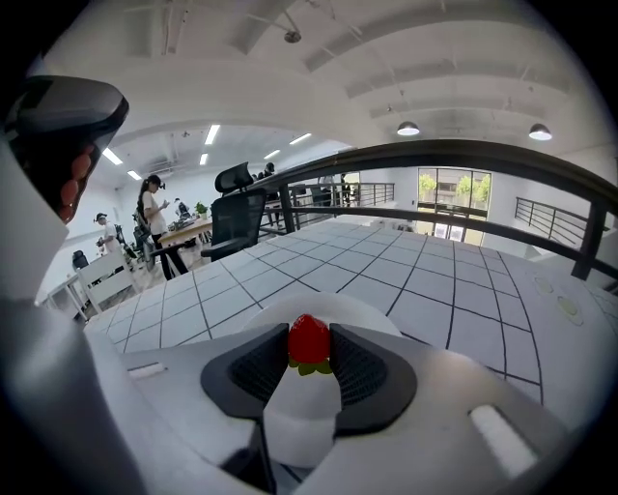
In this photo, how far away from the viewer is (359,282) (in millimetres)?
196

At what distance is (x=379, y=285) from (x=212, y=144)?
6321 millimetres

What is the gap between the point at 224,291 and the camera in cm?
21.1

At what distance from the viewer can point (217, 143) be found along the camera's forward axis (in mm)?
3920

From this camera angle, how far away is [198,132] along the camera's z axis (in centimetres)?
303.7

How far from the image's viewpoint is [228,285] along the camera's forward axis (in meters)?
0.225

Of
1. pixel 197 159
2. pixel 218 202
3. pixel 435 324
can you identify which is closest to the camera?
pixel 435 324

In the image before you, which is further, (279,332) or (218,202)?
(218,202)

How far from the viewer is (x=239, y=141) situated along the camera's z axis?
420.5cm

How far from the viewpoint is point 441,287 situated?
153 mm

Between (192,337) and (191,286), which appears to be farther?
(191,286)

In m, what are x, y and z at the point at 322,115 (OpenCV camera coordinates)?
(0.279, -3.092, 2.617)

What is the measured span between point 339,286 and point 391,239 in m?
0.217

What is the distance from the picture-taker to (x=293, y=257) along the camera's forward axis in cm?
29.8

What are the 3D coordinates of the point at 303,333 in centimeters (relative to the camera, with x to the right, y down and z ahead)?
(-0.4, 5.6, 9.2)

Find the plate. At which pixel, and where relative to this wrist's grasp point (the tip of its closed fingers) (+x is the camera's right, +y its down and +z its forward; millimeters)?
(334, 312), offset (33, 12, 39)

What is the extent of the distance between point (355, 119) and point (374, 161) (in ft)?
15.501

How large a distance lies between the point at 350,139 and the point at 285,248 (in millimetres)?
4509

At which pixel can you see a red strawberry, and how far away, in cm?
(309,339), 9.2 cm
